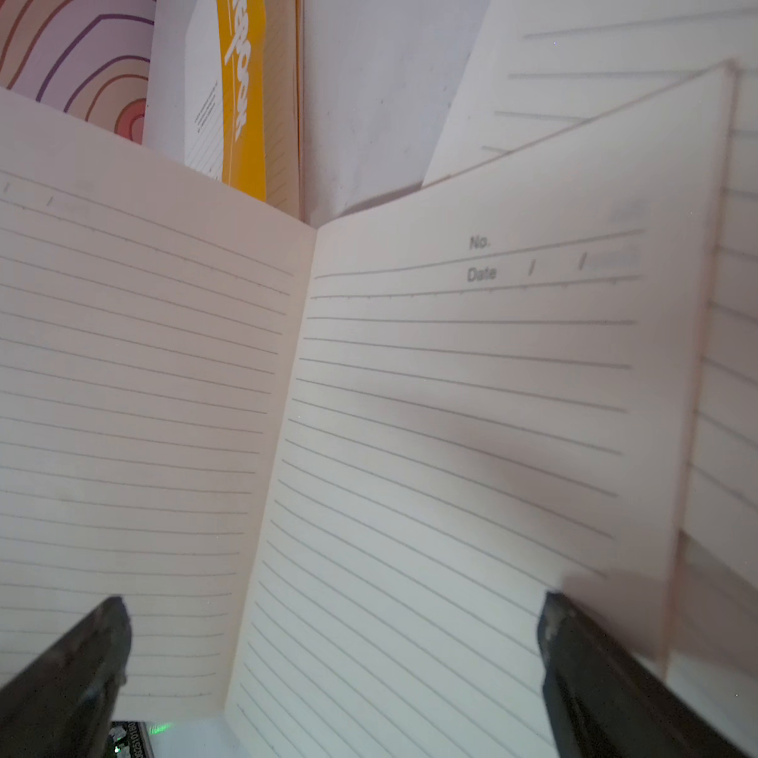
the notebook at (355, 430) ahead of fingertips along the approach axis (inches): 3
